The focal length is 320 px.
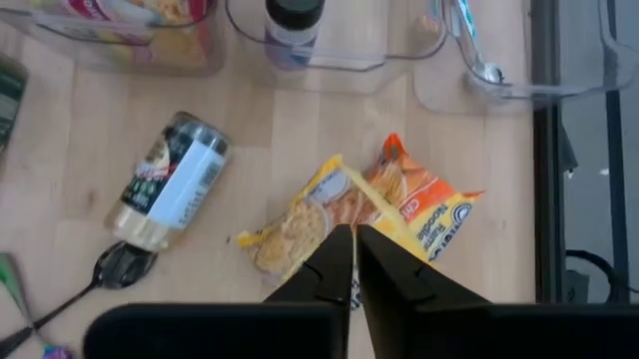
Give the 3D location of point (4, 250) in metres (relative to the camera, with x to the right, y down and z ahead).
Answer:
(-0.274, 0.060, 0.277)

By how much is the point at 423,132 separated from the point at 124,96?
0.305m

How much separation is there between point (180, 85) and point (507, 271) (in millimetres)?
391

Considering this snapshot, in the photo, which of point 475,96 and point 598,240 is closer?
point 475,96

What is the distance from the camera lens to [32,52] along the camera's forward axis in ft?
0.981

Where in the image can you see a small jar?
[171,189]

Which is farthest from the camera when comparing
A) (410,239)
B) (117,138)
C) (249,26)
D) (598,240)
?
(598,240)

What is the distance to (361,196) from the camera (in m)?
0.251

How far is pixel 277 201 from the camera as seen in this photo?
31.7cm

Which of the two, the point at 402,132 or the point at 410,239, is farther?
the point at 402,132

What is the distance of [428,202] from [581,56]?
27.3cm

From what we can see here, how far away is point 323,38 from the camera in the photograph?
1.128 ft

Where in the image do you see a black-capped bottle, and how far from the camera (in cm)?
[293, 29], 24.0 cm

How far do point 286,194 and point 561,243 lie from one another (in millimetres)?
299

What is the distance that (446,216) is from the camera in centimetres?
29.1

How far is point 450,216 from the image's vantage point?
29.1cm

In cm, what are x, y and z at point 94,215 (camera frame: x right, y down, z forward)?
(-20.6, 3.1, 29.1)

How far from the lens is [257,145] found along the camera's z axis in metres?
0.321

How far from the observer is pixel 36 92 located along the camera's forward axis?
296 millimetres
